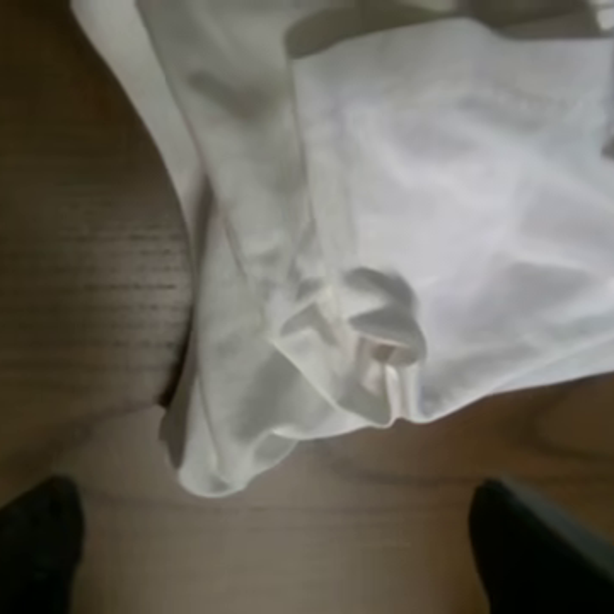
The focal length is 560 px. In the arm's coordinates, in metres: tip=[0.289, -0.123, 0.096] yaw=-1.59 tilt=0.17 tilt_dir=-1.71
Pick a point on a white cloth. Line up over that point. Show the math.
White cloth: at (507, 215)
Spot straight below the gripper: (224, 272)
Gap right in the image ≈ 0.081 m
Gap up in the image ≈ 0.025 m
Image right, in the arm's axes = (cos(yaw), sin(yaw)) = (cos(-1.59), sin(-1.59)) = (-0.019, -1.000)
Image up, in the arm's axes = (-sin(yaw), cos(yaw)) = (1.000, -0.019)
Move = gap right · image right + gap up · image up = 0.081 · (-0.019, -1.000) + 0.025 · (1.000, -0.019) = (0.023, -0.081) m
Goal = tip + move = (0.289, -0.123) + (0.023, -0.081) = (0.312, -0.204) m
Length of the move = √(0.023² + (-0.081)²) = 0.084 m
Lined up to begin with (within 0.02 m)? 0.084 ≥ 0.02, so no
